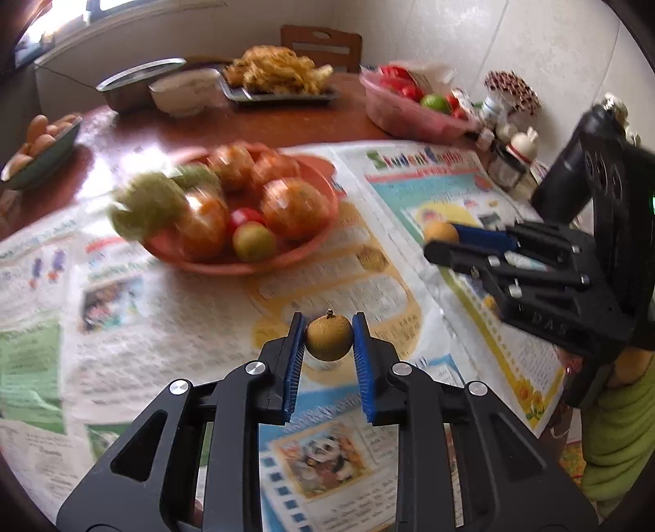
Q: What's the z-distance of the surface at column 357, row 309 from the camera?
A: 16 cm.
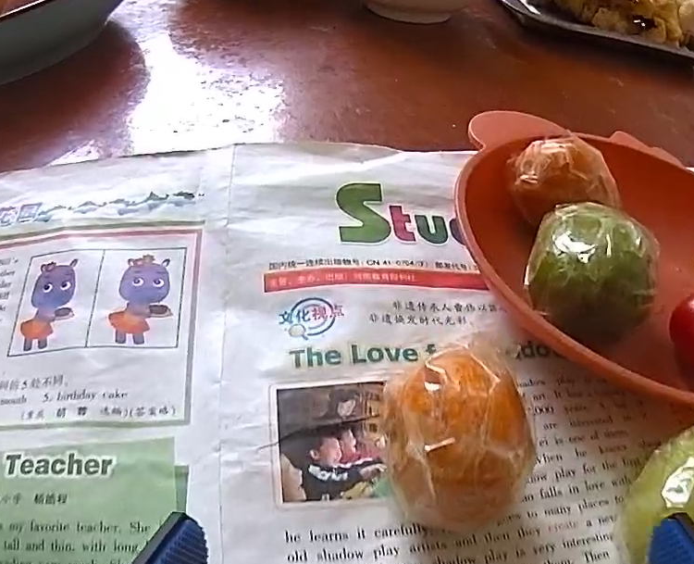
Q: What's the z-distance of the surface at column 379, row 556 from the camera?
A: 13 cm.
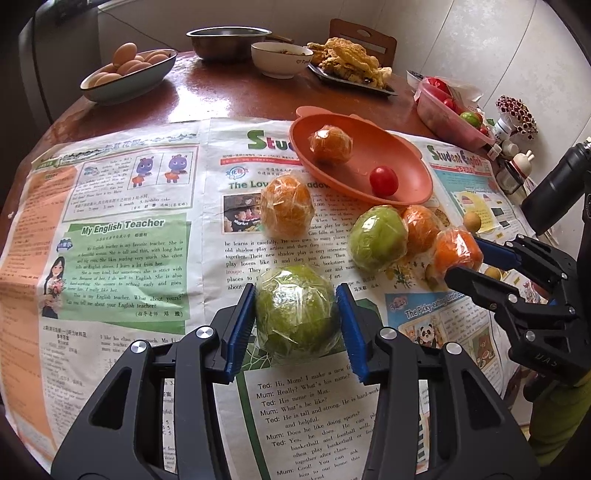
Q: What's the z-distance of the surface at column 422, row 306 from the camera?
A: 16 cm.
